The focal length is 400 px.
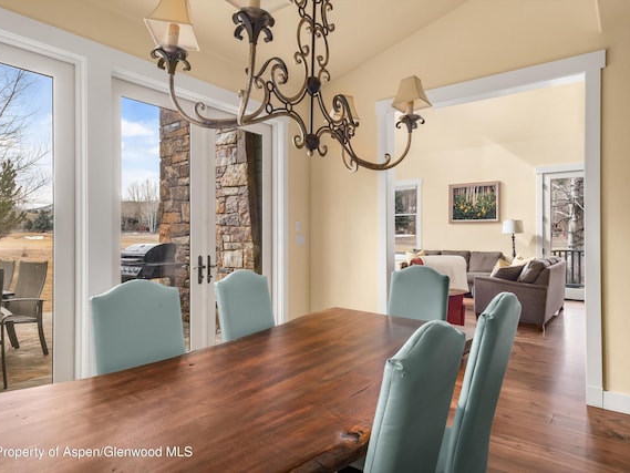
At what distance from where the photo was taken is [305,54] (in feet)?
5.58

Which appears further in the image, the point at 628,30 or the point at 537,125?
the point at 537,125

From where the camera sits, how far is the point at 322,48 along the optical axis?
347 centimetres

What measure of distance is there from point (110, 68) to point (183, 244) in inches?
50.5

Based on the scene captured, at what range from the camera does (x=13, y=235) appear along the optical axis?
2.14 meters

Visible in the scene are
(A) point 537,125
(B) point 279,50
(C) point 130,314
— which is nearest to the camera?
(C) point 130,314

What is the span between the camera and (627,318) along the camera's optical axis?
8.78 ft

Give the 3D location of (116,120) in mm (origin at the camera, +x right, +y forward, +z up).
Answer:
(-1305, 2626, 764)

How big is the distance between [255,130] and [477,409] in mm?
3091

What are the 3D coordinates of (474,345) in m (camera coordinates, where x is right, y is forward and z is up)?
(0.44, 1.14, -0.30)

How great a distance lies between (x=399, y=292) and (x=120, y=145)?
6.75 feet

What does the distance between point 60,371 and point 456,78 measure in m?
3.46

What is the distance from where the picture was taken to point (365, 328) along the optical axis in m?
2.10

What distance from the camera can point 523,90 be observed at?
3.06 meters

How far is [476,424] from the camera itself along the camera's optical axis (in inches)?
45.2

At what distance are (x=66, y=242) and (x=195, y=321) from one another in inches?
45.6

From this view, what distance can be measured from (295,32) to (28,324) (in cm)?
264

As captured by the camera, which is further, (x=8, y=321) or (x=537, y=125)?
(x=537, y=125)

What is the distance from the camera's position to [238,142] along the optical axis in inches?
140

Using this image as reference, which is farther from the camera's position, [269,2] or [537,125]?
[537,125]

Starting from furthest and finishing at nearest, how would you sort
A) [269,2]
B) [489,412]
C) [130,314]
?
[269,2] → [130,314] → [489,412]

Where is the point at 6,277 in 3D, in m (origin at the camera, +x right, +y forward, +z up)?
(-1.65, 2.12, -0.22)

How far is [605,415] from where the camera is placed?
264 cm
